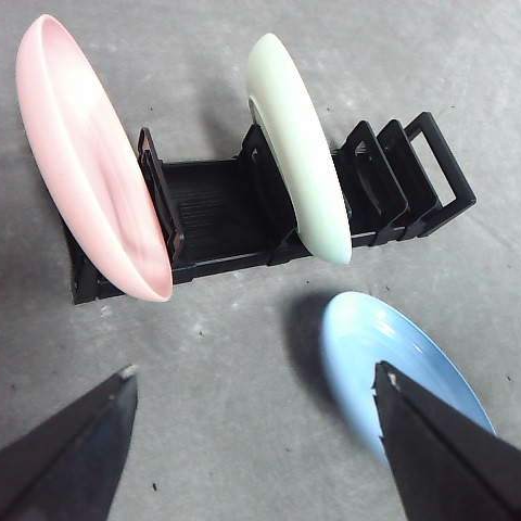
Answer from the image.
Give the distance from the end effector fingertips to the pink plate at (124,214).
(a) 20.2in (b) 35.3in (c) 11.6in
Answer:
(c) 11.6in
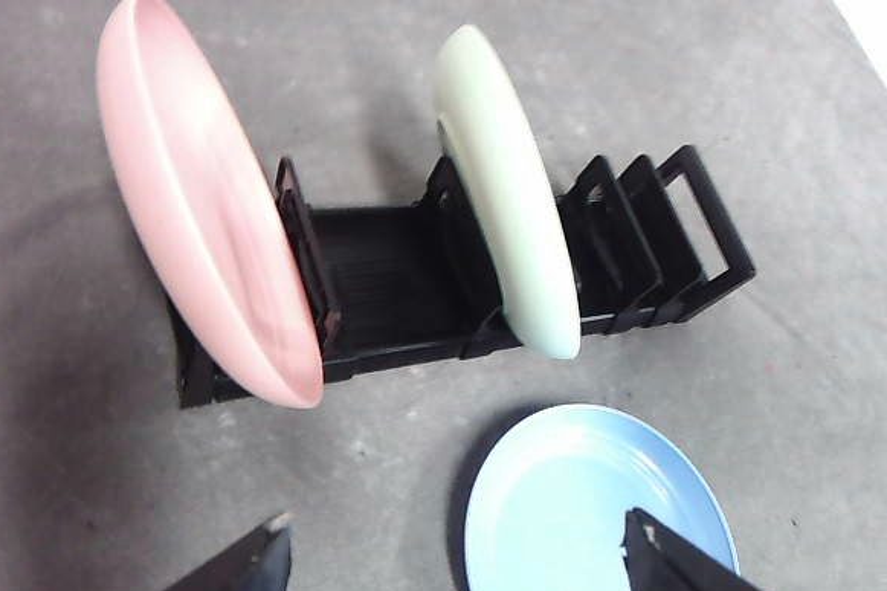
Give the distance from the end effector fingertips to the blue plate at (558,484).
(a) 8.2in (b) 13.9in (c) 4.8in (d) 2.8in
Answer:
(b) 13.9in
